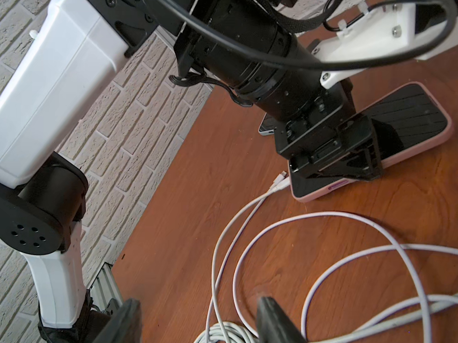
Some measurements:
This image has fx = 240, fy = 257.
How far is the pink case at (439, 139) displaced sideways from the gripper fingers? [millimeters]
Right 212 millimetres
How far is the phone at (408, 111) displaced sideways from the gripper fingers? [millimeters]
Right 205 millimetres
what depth is the phone at (408, 111) at
[millimeters]
About 236 millimetres
In the wrist camera's image, what's the vertical gap between the phone at (408, 111) and the gripper's pointing direction? [millimeters]
Up 37 millimetres
How far ahead of the fingertips, along the gripper's axis, is the pink case at (439, 139)? [millimeters]
About 143 millimetres
